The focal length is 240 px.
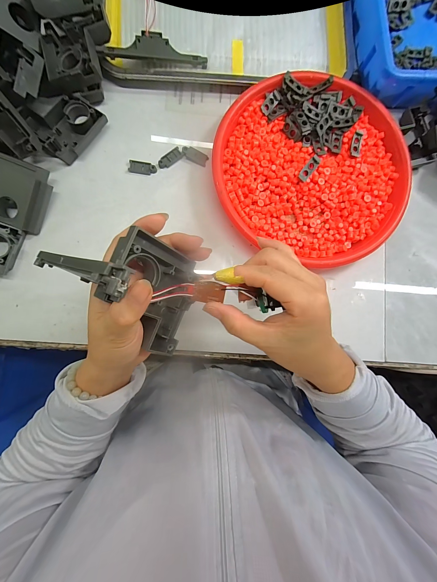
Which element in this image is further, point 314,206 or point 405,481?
point 314,206

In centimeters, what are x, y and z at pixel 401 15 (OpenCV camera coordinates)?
(27.4, -41.4, 36.0)

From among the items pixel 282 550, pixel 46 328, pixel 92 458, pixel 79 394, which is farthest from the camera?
pixel 46 328

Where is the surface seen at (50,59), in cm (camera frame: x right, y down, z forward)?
(-19.9, -27.5, 28.5)

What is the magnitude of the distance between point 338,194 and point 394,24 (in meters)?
0.29

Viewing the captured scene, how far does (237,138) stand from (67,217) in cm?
23.9

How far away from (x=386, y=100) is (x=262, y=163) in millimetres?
213

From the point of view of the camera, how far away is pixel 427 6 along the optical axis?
0.37m

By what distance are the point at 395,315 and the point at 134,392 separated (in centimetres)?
34.9

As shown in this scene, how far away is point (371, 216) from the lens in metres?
0.32

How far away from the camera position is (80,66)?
0.909 feet

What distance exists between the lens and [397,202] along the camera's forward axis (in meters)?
0.31

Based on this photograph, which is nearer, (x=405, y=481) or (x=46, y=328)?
(x=405, y=481)

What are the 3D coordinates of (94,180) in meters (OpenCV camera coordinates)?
(-0.160, -0.142, 0.309)

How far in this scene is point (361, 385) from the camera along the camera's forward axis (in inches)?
8.65

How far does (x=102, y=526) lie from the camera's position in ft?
0.51

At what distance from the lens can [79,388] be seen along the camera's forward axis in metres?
0.21

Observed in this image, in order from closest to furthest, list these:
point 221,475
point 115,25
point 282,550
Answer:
1. point 282,550
2. point 221,475
3. point 115,25

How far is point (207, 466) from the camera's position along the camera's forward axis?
0.19 m

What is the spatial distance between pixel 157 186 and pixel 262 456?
0.33 m

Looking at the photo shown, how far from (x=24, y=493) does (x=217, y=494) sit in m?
0.19

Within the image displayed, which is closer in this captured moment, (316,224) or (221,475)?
(221,475)

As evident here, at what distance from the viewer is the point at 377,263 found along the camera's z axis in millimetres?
337
